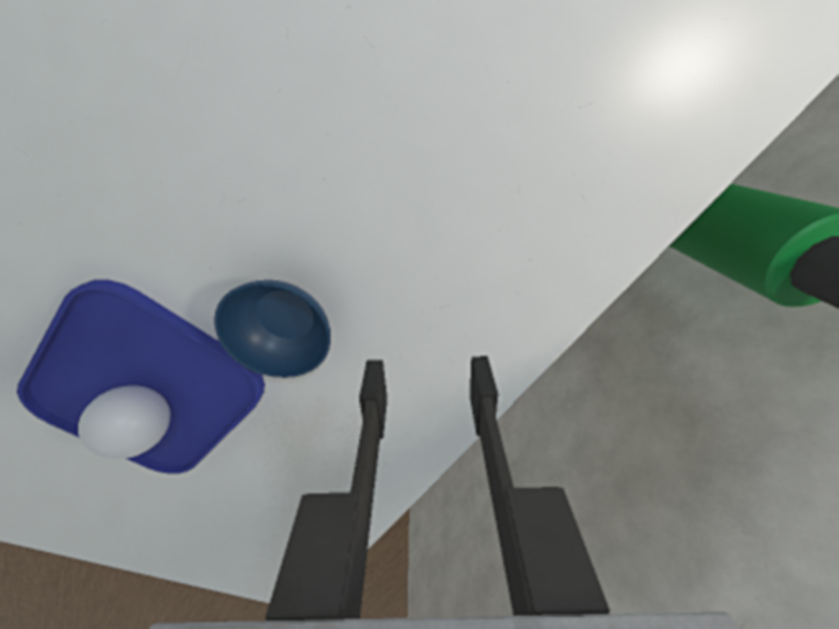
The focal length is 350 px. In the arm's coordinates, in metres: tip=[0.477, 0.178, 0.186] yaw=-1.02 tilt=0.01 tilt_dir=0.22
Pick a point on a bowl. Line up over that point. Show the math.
Bowl: pixel (272, 328)
Going straight down, the gripper lands at: (421, 224)
Gap right in the picture ≈ -0.154 m
Gap up in the picture ≈ -0.098 m
Picture right, in the arm's axes = (cos(yaw), sin(yaw)) = (cos(-1.02), sin(-1.02)) = (0.523, -0.852)
Picture up, in the arm's axes = (-sin(yaw), cos(yaw)) = (0.852, 0.523)
Move = gap right × picture right + gap up × picture up = -0.154 × (0.523, -0.852) + (-0.098) × (0.852, 0.523) = (-0.164, 0.080) m
New position = tip + move = (0.477, 0.178) + (-0.164, 0.080) = (0.313, 0.258) m
Distance to move = √((-0.164)² + 0.080²) = 0.182 m
Lined up to begin with (within 0.02 m)? 0.182 ≥ 0.02, so no
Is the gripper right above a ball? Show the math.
Ball: pixel (123, 421)
Going straight down, the gripper lands at: (421, 224)
Gap right in the picture ≈ -0.297 m
Gap up in the picture ≈ -0.163 m
Picture right, in the arm's axes = (cos(yaw), sin(yaw)) = (cos(-1.02), sin(-1.02)) = (0.523, -0.852)
Picture up, in the arm's axes = (-sin(yaw), cos(yaw)) = (0.852, 0.523)
Move = gap right × picture right + gap up × picture up = -0.297 × (0.523, -0.852) + (-0.163) × (0.852, 0.523) = (-0.294, 0.168) m
New position = tip + move = (0.477, 0.178) + (-0.294, 0.168) = (0.183, 0.346) m
Distance to move = √((-0.294)² + 0.168²) = 0.339 m
Lined up (within 0.02 m)? 0.339 ≥ 0.02, so no
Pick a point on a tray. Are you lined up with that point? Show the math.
Tray: pixel (146, 354)
Going straight down, the gripper lands at: (421, 224)
Gap right in the picture ≈ -0.296 m
Gap up in the picture ≈ -0.125 m
Picture right, in the arm's axes = (cos(yaw), sin(yaw)) = (cos(-1.02), sin(-1.02)) = (0.523, -0.852)
Picture up, in the arm's axes = (-sin(yaw), cos(yaw)) = (0.852, 0.523)
Move = gap right × picture right + gap up × picture up = -0.296 × (0.523, -0.852) + (-0.125) × (0.852, 0.523) = (-0.261, 0.187) m
New position = tip + move = (0.477, 0.178) + (-0.261, 0.187) = (0.216, 0.365) m
Distance to move = √((-0.261)² + 0.187²) = 0.321 m
Lined up (within 0.02 m)? 0.321 ≥ 0.02, so no
